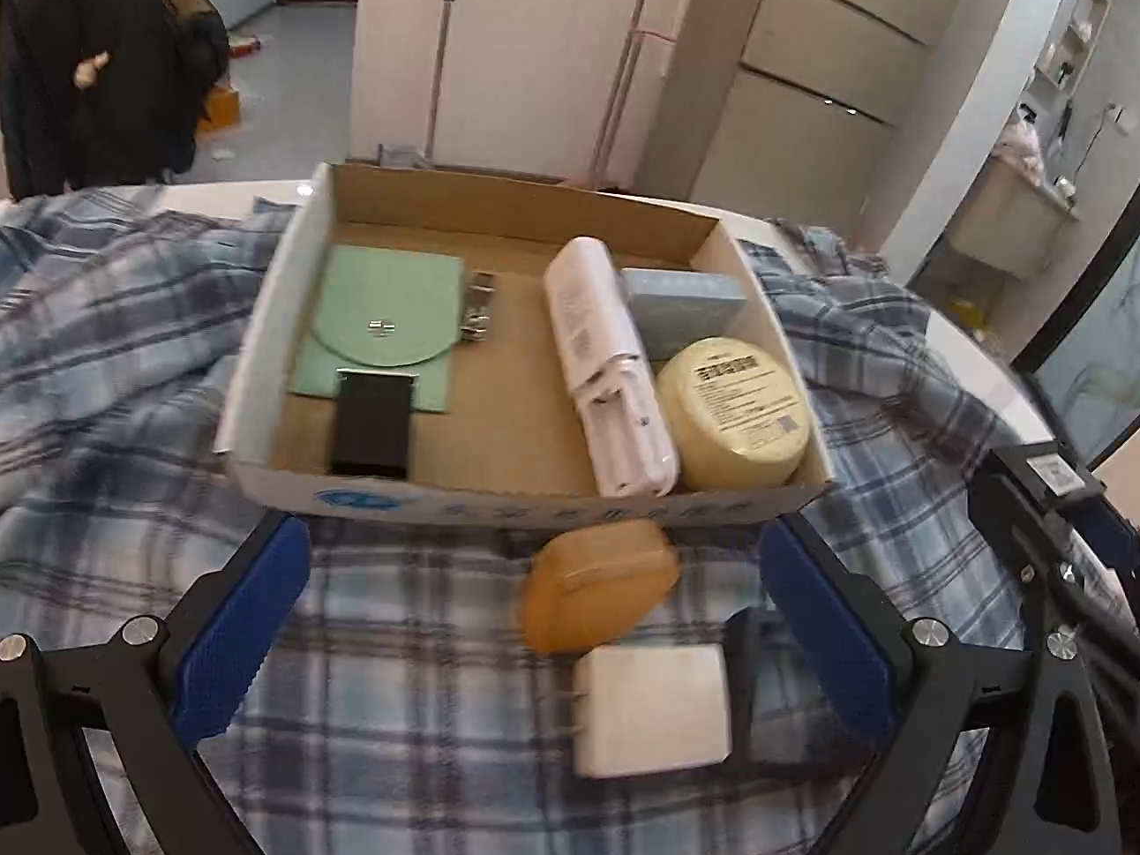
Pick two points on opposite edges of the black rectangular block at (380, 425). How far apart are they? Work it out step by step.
True span: about 2.9 cm
Endpoints: (332, 421), (412, 428)
Span in pixels = sqrt((412 - 332)^2 + (428 - 421)^2) = 80 px
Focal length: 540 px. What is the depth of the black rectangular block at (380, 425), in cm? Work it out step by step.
Depth = focal length * true span / span in pixels = 540 * 2.9 / 80 = 19.6 cm
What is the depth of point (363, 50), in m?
1.369
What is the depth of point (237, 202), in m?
0.309
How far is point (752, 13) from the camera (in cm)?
95.6
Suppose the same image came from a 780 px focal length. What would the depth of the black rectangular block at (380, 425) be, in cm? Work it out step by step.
Depth = focal length * true span / span in pixels = 780 * 2.9 / 80 = 28.3 cm
